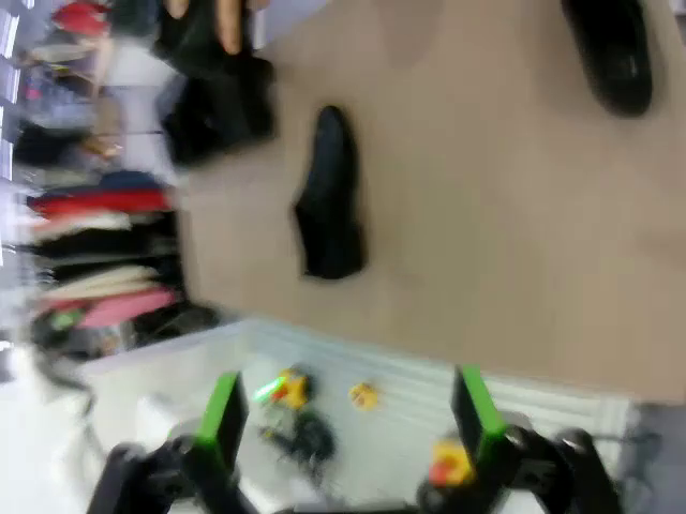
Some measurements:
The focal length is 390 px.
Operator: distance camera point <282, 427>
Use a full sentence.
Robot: The depth of point <282, 427> is 107.6 cm.
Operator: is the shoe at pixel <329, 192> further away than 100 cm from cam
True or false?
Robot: False.
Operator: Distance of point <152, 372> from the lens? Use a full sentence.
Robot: Point <152, 372> is at a depth of 184.9 cm.
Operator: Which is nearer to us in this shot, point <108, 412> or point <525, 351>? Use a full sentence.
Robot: In this photo, of point <108, 412> and point <525, 351>, the one closer to the camera is point <525, 351>.
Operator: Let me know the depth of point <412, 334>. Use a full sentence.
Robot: From where the picture was taken, point <412, 334> is about 56.1 cm away.
